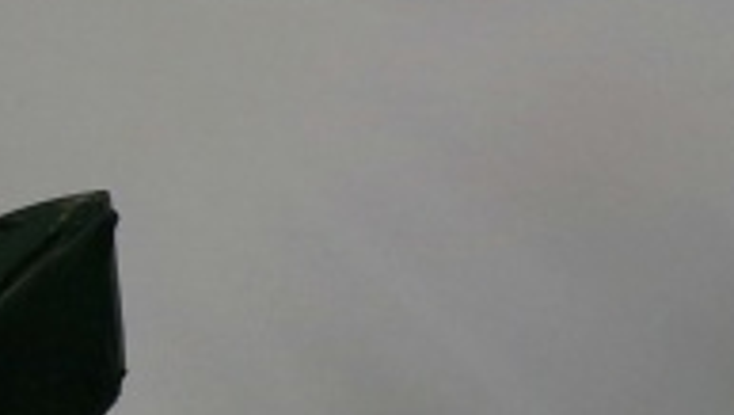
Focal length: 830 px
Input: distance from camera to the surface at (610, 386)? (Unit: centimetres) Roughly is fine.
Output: It's about 17 centimetres away.
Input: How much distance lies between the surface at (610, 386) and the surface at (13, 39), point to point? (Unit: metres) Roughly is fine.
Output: Around 0.23 metres.
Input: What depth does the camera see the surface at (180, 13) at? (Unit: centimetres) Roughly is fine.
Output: It's 28 centimetres away.
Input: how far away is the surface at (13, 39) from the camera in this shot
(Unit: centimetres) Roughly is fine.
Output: 29 centimetres or so.
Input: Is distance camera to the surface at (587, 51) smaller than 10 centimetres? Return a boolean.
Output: false
